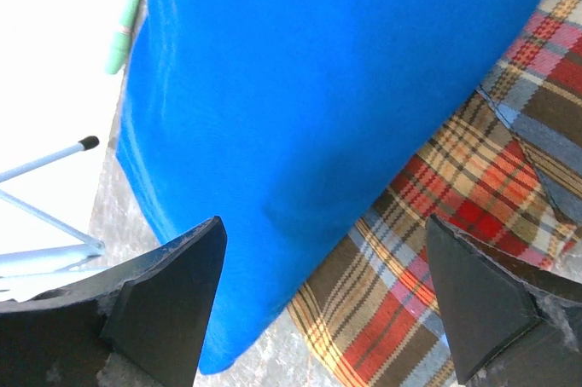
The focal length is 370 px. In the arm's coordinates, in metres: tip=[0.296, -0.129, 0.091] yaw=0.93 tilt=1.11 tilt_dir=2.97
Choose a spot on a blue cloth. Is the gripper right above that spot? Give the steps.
Blue cloth: at (301, 76)
Where the gripper would land: (368, 221)
Gap right in the picture: about -0.012 m
Gap up in the picture: about 0.062 m
Picture right, in the arm's axes = (cos(yaw), sin(yaw)) = (cos(0.93), sin(0.93)) = (0.598, 0.802)
Picture up, in the arm's axes = (-sin(yaw), cos(yaw)) = (-0.802, 0.598)
Move = gap right * picture right + gap up * picture up = -0.012 * (0.598, 0.802) + 0.062 * (-0.802, 0.598) = (-0.057, 0.027) m
New position = tip + move = (0.296, -0.129) + (-0.057, 0.027) = (0.239, -0.102) m
Length of the move = sqrt((-0.057)^2 + 0.027^2) = 0.063 m
Lined up (within 0.02 m)? 0.063 >= 0.02, so no
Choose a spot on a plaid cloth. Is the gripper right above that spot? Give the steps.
Plaid cloth: at (565, 131)
Where the gripper would land: (368, 221)
Gap right in the picture: about 0.079 m
Gap up in the picture: about 0.033 m
Picture right, in the arm's axes = (cos(yaw), sin(yaw)) = (cos(0.93), sin(0.93)) = (0.598, 0.802)
Picture up, in the arm's axes = (-sin(yaw), cos(yaw)) = (-0.802, 0.598)
Move = gap right * picture right + gap up * picture up = 0.079 * (0.598, 0.802) + 0.033 * (-0.802, 0.598) = (0.021, 0.083) m
New position = tip + move = (0.296, -0.129) + (0.021, 0.083) = (0.317, -0.046) m
Length of the move = sqrt(0.021^2 + 0.083^2) = 0.086 m
Lined up (within 0.02 m)? 0.086 >= 0.02, so no
